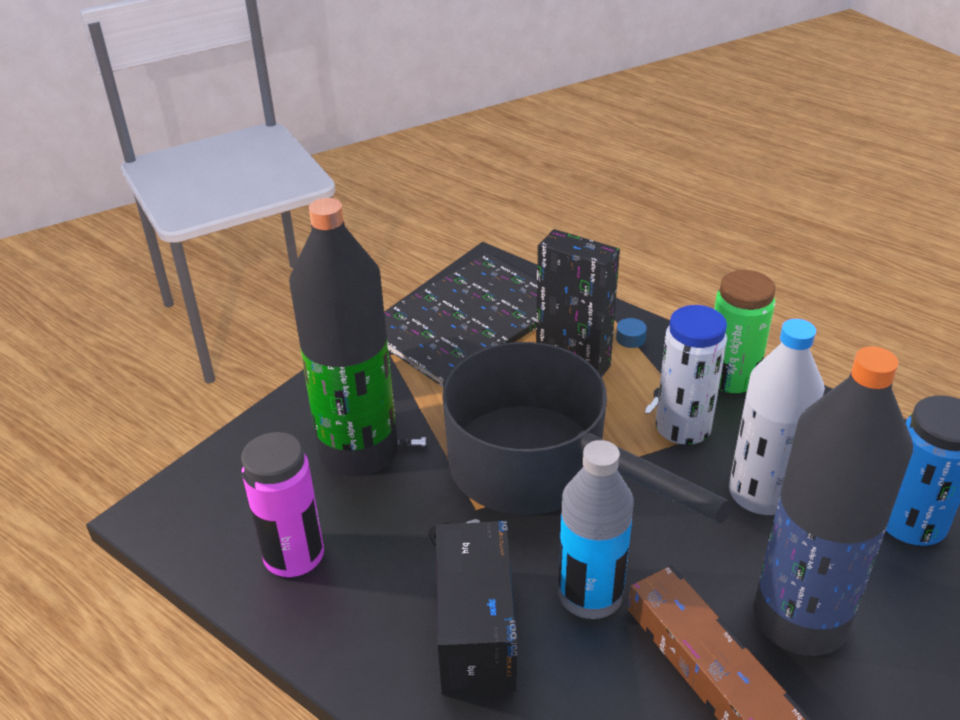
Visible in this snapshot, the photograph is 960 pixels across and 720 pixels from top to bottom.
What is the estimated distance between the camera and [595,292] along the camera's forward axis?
1.13 meters

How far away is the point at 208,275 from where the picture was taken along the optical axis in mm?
3025

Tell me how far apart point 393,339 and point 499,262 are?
211 millimetres

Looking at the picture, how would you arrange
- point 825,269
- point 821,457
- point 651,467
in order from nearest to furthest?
point 821,457, point 651,467, point 825,269

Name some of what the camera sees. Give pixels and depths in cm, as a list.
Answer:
- box [475, 609]: 87.9 cm

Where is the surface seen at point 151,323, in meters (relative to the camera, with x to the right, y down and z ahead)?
(-0.914, -0.102, 2.851)

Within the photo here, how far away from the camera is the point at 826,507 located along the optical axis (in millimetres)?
807

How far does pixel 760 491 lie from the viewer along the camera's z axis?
103.4 centimetres

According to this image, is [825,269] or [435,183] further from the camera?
[435,183]

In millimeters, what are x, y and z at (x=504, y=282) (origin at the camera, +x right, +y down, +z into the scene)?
(32, -103, 1356)

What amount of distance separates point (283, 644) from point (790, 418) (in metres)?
0.52

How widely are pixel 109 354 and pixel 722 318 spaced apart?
6.898ft

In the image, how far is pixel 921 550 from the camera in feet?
3.32

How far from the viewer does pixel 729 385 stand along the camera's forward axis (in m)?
1.18

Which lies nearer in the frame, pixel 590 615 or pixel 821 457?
pixel 821 457

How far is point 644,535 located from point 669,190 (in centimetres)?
246.2

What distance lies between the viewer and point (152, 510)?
3.526 ft

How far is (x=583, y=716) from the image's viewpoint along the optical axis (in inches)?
34.72
